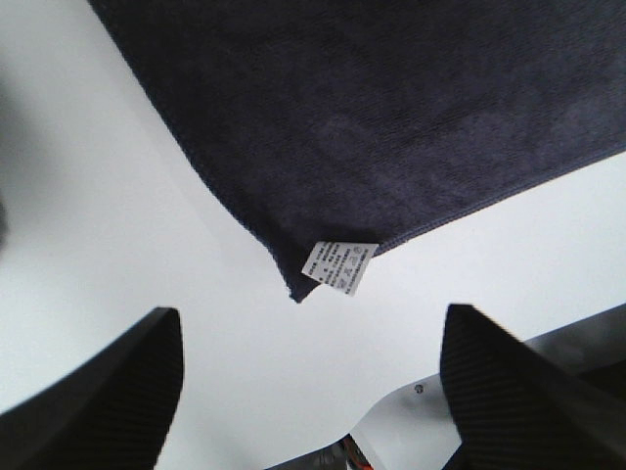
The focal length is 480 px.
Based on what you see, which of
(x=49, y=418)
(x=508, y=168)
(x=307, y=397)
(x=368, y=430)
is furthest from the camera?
(x=368, y=430)

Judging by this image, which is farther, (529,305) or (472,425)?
(529,305)

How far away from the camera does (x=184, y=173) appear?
21.7 centimetres

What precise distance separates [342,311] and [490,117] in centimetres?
12.1

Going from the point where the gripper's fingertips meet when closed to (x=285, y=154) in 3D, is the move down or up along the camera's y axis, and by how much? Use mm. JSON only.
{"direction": "up", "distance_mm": 58}

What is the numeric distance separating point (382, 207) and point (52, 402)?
0.170 metres

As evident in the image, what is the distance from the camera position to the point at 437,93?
20.3 centimetres

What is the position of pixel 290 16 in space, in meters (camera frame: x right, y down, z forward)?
(-0.008, -0.076, 0.186)

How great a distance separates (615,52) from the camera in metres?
0.198

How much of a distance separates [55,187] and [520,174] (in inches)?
8.28

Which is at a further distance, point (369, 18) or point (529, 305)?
point (529, 305)

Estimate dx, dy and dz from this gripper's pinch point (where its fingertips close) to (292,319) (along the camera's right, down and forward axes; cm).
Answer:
(-1.0, 2.5, 13.7)

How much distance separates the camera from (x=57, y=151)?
8.26 inches

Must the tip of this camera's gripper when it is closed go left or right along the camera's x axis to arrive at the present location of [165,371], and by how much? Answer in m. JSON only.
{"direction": "left", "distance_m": 0.032}

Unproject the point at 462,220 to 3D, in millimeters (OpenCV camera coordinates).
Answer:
(73, 4, 233)

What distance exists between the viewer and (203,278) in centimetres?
24.3

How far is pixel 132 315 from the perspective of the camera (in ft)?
0.827

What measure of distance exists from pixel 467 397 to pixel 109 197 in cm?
17.7

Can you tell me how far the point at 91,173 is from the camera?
215 millimetres

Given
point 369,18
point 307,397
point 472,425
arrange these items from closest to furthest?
point 472,425
point 369,18
point 307,397

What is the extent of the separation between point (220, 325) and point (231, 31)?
148 millimetres

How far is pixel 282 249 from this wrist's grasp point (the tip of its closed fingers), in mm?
105

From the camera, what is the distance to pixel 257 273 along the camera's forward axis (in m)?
0.243

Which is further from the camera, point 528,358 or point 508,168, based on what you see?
point 508,168

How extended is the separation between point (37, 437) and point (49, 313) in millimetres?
209

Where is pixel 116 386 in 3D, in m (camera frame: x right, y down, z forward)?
(-0.033, 0.029, 0.083)

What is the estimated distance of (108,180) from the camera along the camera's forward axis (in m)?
0.217
